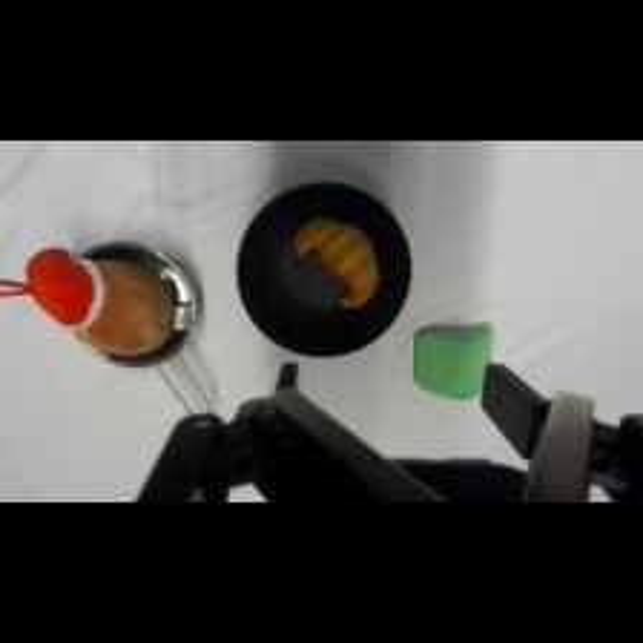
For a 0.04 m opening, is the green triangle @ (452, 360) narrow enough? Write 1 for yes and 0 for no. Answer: 0
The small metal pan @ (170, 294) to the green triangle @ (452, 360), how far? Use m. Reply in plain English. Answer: The distance from the small metal pan @ (170, 294) to the green triangle @ (452, 360) is 0.334 m.
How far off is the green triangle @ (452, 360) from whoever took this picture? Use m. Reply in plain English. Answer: The camera's distance to the green triangle @ (452, 360) comes out to 0.410 m.
